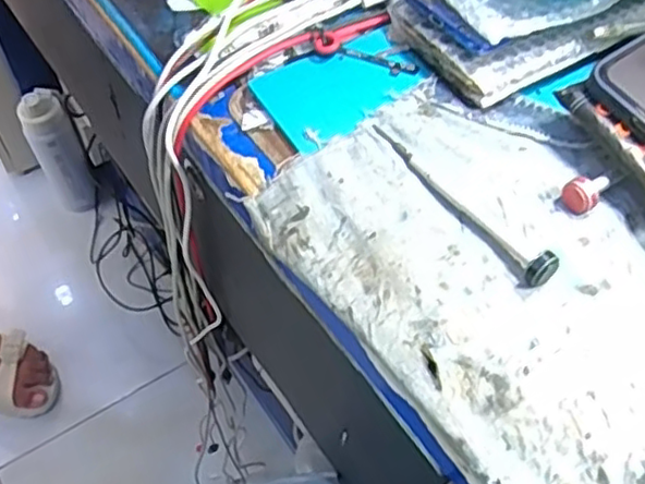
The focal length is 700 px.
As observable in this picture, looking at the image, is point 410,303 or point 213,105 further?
point 213,105

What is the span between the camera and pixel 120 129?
120.4 cm

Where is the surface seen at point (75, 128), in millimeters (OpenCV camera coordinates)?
(-429, -198, 1210)

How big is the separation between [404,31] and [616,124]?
0.14m

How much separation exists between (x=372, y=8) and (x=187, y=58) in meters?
0.12

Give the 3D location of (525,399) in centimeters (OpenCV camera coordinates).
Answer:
(8.7, 6.7, 30.1)

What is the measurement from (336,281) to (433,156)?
0.301ft

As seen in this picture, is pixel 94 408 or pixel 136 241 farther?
pixel 136 241

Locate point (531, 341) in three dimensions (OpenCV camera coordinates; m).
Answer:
(0.094, 0.045, 0.317)

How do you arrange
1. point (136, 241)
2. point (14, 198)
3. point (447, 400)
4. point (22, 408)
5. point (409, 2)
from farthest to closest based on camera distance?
point (14, 198) → point (136, 241) → point (22, 408) → point (409, 2) → point (447, 400)

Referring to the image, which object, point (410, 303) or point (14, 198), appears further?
point (14, 198)

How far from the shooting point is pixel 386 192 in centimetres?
36.7

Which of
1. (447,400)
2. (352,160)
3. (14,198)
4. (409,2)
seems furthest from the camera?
(14,198)

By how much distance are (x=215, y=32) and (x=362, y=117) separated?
0.369 ft

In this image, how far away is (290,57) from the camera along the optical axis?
1.405 ft

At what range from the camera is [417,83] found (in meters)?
0.41

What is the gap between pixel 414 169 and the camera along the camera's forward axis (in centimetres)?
37.2

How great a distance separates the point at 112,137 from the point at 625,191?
3.322 feet

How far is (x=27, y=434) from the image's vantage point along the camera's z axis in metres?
1.12

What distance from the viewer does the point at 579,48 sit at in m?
0.41

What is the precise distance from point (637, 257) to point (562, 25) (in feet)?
0.48

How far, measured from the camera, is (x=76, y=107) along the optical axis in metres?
1.16

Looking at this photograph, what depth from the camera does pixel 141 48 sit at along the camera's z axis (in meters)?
0.45
